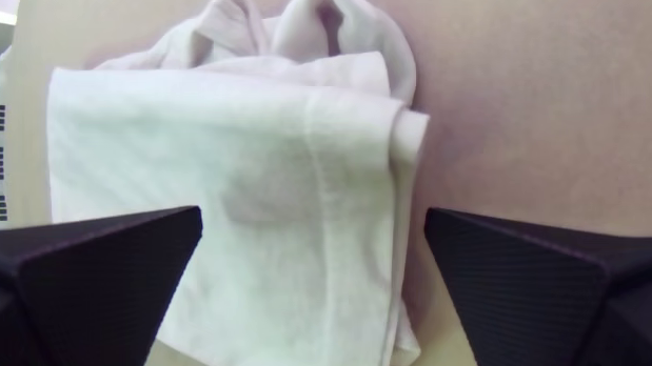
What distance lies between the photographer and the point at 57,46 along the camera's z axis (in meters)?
0.31

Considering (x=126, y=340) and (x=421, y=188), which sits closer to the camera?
(x=126, y=340)

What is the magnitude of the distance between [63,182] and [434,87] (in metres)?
0.25

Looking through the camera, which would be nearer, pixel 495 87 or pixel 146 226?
pixel 146 226

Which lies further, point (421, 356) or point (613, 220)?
point (421, 356)

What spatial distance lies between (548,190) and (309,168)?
8.5 cm

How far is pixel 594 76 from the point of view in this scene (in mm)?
98

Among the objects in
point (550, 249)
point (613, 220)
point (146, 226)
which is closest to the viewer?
point (550, 249)

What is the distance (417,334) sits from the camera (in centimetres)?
14.2

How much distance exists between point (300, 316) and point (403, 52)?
4.28 inches

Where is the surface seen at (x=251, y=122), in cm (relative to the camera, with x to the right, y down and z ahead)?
(-2.3, -1.8, 10.7)

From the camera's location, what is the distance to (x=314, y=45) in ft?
0.39

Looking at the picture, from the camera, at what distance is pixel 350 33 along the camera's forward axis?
112 mm

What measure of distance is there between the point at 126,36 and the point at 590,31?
0.28 meters

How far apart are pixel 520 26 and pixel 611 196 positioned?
71 millimetres

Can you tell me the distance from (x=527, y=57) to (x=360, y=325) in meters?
0.11

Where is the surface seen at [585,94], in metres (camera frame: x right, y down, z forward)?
(0.092, -0.027, 0.101)

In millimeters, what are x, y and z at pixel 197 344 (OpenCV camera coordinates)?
(-65, 86, 167)

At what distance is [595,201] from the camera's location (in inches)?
4.07

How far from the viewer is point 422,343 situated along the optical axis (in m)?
0.14

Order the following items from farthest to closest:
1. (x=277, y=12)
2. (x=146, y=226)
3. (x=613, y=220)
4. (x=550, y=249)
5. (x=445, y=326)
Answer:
(x=277, y=12) → (x=445, y=326) → (x=613, y=220) → (x=146, y=226) → (x=550, y=249)

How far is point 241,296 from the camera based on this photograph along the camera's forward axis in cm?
15.3

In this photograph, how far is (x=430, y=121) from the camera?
0.429ft
